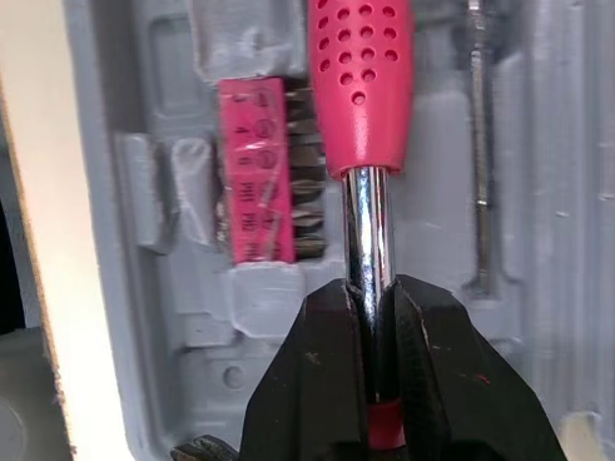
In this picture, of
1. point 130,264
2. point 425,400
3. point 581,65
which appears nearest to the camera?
point 425,400

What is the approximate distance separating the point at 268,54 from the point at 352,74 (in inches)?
1.37

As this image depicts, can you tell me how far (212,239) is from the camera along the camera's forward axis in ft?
0.45

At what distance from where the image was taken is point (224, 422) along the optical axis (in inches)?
5.79

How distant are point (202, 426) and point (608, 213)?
0.13 metres

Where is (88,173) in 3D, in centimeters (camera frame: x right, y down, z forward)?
(-6.0, -1.5, 13.7)

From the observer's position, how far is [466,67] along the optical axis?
12.4 centimetres

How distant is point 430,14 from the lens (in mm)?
126

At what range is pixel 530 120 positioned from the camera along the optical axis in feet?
0.39

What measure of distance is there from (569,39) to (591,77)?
0.01 m

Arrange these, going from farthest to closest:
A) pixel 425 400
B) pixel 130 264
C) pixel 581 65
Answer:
1. pixel 130 264
2. pixel 581 65
3. pixel 425 400

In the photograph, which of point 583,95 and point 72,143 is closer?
point 583,95

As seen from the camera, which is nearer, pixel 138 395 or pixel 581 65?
pixel 581 65

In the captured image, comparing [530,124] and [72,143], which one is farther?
[72,143]

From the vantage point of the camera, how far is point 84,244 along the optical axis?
15.8 cm

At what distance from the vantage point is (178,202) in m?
0.14

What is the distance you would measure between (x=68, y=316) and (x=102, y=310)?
0.01 meters

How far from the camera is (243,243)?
133 mm

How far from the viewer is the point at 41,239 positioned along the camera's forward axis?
161 mm

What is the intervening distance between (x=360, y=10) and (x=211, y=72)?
0.148 feet

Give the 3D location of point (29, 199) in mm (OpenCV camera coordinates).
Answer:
(-88, -10, 160)

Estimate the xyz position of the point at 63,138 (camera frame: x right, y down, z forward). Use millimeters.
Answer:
(-75, -28, 155)
